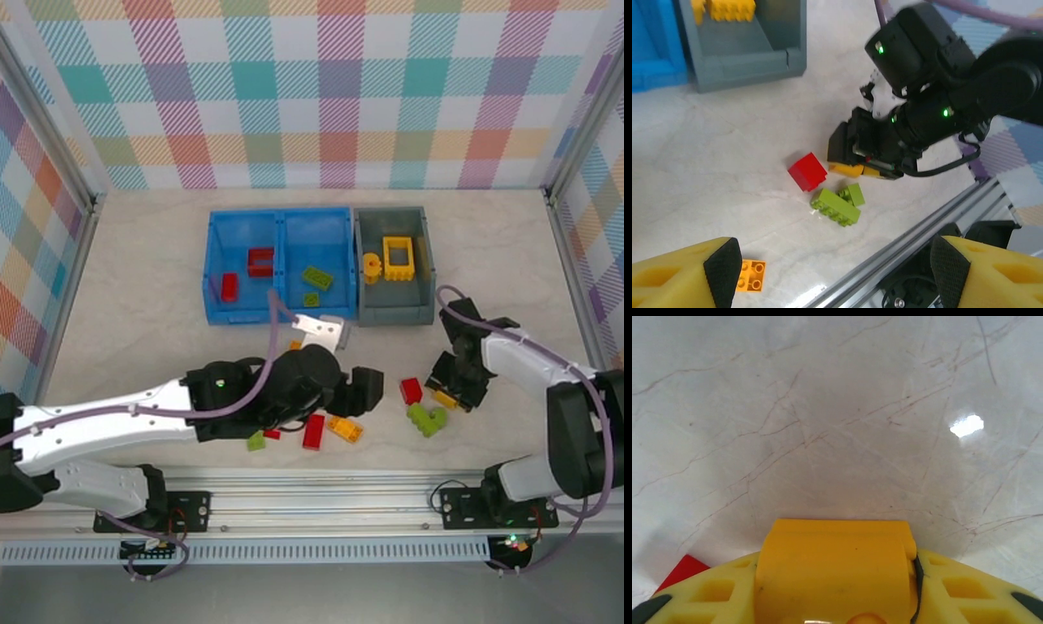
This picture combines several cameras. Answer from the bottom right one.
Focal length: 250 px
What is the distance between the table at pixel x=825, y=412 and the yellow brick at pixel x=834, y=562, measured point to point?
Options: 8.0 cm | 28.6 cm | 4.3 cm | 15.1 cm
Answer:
4.3 cm
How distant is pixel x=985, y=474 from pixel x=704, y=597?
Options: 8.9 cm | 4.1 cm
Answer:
8.9 cm
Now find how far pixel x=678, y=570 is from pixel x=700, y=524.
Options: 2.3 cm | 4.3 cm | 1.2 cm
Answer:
2.3 cm
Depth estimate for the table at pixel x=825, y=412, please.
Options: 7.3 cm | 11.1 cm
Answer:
7.3 cm
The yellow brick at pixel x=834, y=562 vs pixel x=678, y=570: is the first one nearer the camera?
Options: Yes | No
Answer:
Yes
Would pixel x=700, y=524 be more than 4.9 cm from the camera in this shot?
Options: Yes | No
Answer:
Yes
